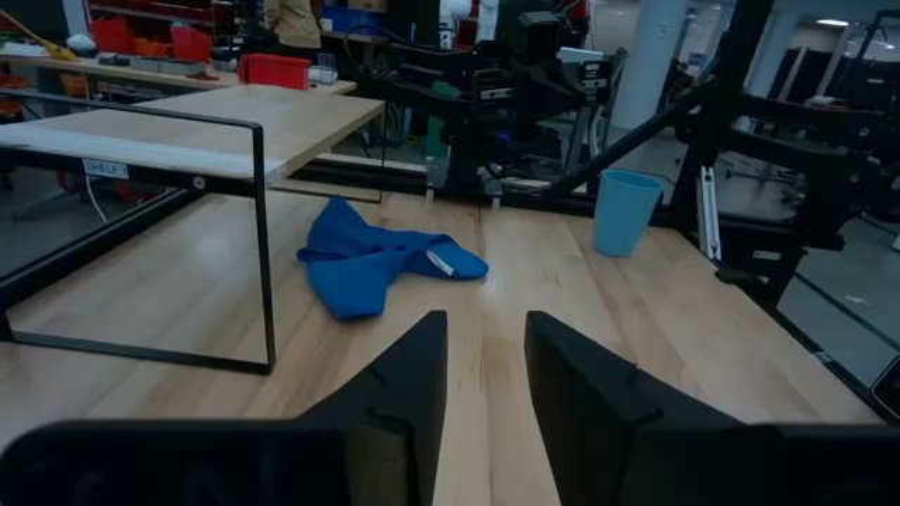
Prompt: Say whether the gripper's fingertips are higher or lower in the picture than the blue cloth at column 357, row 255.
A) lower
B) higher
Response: A

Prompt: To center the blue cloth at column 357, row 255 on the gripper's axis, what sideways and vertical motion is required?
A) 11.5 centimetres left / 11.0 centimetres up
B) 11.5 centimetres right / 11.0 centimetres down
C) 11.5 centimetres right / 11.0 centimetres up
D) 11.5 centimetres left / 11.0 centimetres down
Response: D

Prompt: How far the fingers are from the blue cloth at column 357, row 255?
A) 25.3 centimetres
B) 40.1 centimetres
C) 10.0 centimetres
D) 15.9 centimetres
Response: B

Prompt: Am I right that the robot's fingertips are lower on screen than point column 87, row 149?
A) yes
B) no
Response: A

